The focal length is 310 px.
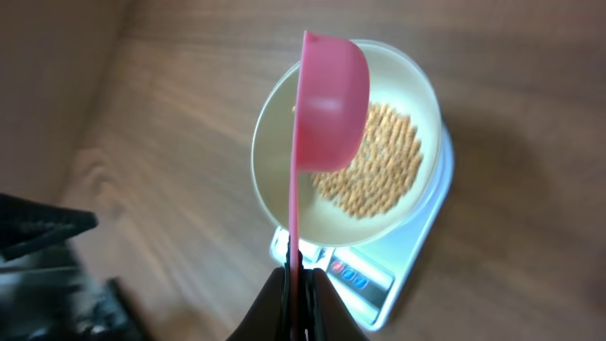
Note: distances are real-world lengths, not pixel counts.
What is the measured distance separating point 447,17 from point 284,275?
330 millimetres

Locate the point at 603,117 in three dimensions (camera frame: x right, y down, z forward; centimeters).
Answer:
(23.1, -4.0, 23.2)

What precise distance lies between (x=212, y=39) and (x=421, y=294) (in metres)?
0.51

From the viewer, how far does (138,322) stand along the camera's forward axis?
52.0cm

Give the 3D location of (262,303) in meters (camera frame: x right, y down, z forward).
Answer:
(-0.008, 0.030, 0.069)

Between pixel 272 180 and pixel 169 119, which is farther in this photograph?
pixel 169 119

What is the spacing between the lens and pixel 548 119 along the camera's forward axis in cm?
25.0

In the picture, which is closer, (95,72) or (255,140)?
(255,140)

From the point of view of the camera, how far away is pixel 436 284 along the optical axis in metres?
0.28

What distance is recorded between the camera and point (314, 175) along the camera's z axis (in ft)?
1.02

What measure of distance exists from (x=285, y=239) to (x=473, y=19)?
30.1cm

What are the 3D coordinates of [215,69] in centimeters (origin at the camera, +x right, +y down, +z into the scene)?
(-14.3, -17.1, 52.0)

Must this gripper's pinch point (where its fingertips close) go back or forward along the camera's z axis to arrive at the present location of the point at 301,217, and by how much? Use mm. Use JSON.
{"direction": "forward", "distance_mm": 193}

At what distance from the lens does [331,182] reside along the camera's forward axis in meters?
0.30

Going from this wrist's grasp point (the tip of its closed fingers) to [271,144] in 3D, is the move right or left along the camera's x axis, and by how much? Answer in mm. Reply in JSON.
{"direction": "left", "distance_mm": 28}

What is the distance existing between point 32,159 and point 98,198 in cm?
24.7

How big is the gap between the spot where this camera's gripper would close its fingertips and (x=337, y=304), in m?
0.03

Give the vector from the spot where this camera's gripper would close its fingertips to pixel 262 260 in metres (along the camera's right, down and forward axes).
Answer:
(-0.047, 0.081, 0.300)

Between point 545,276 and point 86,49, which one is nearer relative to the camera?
point 545,276

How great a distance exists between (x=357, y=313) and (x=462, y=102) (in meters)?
0.23

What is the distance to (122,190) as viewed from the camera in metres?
0.64

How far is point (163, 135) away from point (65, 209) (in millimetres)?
362

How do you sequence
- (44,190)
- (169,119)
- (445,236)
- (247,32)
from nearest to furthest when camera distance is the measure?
(445,236), (247,32), (169,119), (44,190)

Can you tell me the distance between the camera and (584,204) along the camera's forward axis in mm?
230

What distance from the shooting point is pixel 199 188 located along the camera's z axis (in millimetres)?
491

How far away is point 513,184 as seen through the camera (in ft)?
0.84

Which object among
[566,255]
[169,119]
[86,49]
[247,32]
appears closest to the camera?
[566,255]
